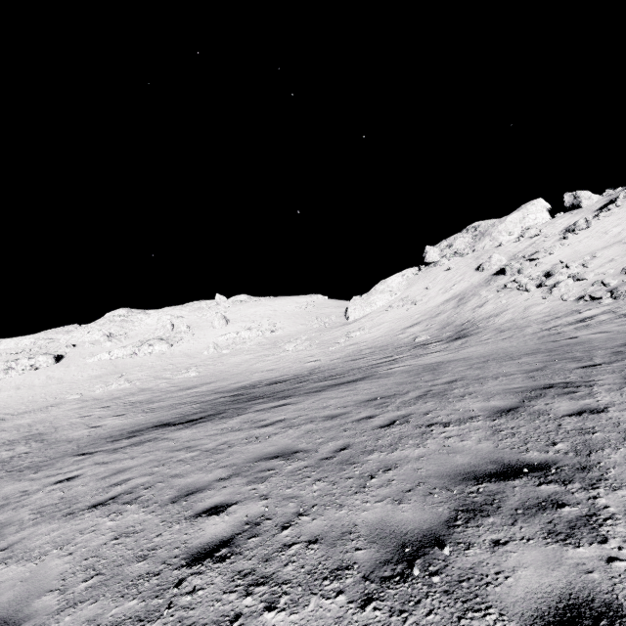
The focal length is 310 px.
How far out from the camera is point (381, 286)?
55.3 m

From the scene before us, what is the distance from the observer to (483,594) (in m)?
2.12

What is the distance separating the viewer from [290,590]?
2.59 m

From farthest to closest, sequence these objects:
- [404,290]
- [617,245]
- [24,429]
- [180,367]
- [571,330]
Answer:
[404,290] > [180,367] > [617,245] > [24,429] > [571,330]

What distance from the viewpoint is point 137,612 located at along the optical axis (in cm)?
282

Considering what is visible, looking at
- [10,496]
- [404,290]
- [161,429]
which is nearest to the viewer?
[10,496]

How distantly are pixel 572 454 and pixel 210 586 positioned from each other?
417cm

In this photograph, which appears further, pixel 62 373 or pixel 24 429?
pixel 62 373

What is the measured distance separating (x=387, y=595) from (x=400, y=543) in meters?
0.55

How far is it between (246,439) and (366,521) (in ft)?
18.4

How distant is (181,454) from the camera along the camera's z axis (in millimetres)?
8344

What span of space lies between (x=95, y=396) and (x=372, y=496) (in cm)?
3909

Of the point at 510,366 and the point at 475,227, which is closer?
the point at 510,366

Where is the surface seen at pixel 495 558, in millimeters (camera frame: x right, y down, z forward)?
(1388, 1871, 2381)

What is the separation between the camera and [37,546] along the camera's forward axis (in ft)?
16.2

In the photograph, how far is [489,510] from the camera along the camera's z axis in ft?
9.81

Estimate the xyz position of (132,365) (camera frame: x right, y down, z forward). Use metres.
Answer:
(-25.22, 7.31, 43.75)

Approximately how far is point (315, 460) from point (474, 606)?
3.62 m

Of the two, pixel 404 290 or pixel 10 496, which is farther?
pixel 404 290

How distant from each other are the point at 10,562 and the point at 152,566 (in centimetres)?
304

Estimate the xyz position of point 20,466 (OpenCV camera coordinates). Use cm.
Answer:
(-1202, 628, 1284)

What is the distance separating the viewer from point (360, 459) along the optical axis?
500cm

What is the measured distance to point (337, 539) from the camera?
10.1 feet
